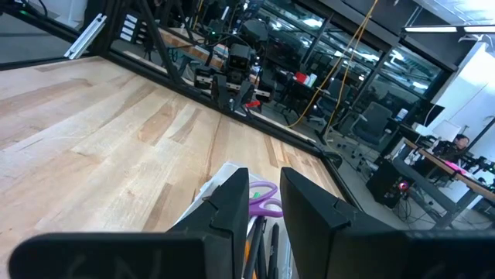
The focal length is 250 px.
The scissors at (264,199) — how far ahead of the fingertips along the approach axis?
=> 0.236 metres
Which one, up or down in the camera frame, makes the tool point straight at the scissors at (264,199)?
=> down
